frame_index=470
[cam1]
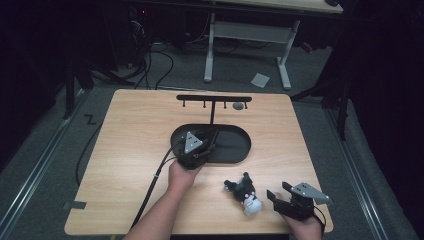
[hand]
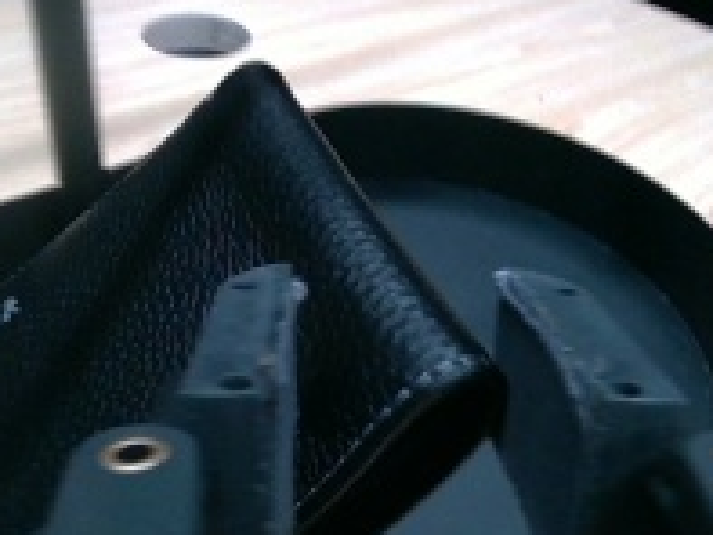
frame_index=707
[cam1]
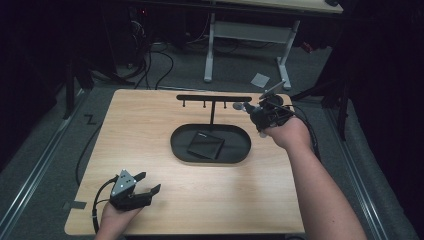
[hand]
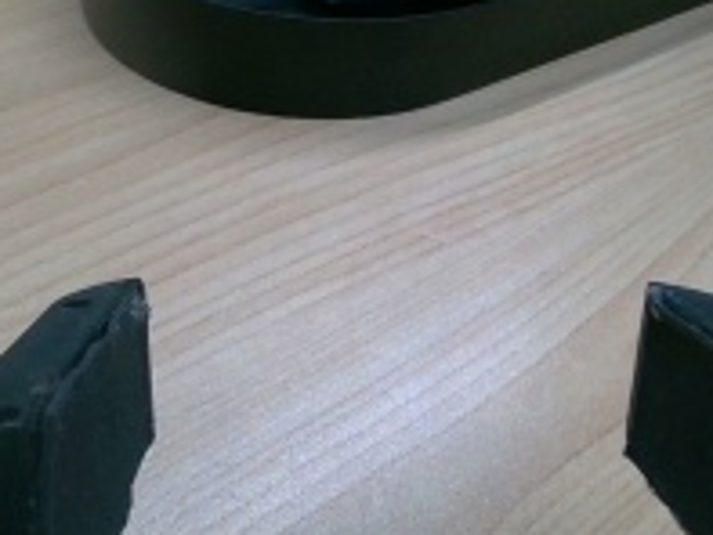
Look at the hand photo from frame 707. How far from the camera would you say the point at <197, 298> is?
Roughly 17.1 cm
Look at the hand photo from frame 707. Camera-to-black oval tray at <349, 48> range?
Roughly 21.0 cm
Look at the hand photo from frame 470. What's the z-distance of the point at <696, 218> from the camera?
Roughly 22.5 cm
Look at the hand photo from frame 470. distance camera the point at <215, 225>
Roughly 13.5 cm
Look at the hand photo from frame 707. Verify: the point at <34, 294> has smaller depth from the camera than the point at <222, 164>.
Yes
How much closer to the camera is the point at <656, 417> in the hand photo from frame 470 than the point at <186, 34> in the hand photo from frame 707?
13.8 cm
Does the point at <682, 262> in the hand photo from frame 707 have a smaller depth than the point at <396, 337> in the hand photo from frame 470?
No
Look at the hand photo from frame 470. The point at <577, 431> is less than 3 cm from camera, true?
No
